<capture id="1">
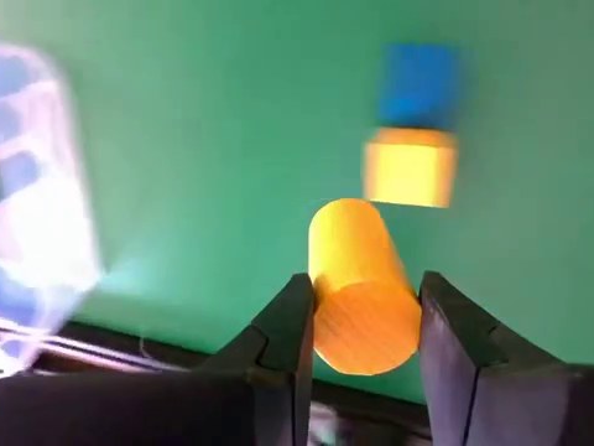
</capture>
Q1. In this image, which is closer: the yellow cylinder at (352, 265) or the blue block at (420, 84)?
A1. yellow cylinder

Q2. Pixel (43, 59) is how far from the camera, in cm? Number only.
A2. 24.7

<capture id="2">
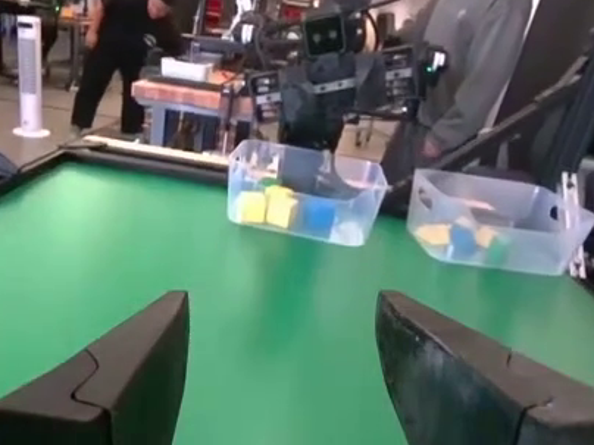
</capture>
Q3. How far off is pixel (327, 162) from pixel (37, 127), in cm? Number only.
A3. 358.3

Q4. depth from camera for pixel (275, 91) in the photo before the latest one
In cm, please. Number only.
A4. 21.7

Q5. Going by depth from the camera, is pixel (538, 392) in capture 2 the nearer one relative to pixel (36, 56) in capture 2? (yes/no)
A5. yes

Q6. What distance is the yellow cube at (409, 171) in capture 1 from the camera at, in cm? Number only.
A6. 18.5

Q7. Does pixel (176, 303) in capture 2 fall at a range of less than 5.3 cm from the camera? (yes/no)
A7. no

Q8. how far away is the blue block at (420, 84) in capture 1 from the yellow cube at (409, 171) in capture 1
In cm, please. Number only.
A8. 4.5

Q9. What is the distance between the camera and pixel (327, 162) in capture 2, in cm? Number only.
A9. 68.4

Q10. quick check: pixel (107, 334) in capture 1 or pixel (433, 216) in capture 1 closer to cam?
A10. pixel (433, 216) in capture 1

